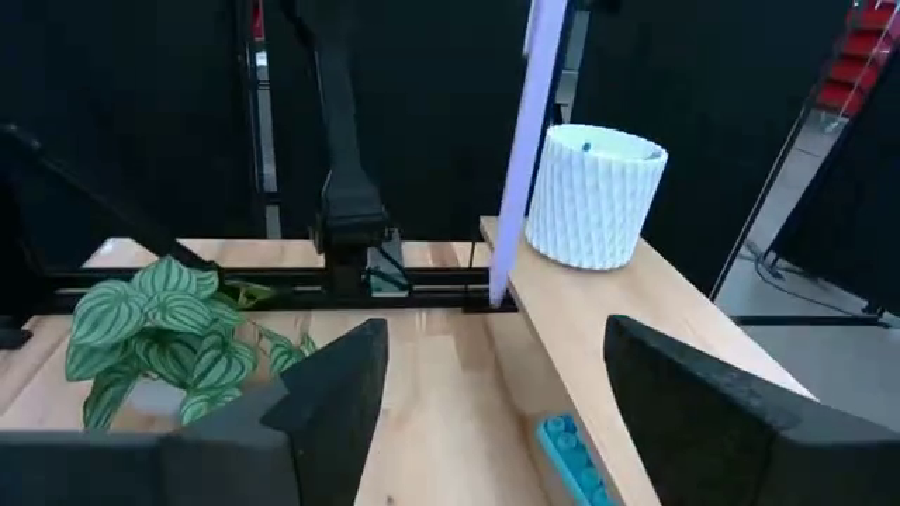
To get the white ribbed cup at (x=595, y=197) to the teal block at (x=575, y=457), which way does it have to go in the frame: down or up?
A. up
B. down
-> B. down
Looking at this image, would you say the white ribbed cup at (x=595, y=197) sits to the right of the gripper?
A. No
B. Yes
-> B. Yes
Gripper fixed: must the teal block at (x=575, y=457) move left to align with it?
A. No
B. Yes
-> B. Yes
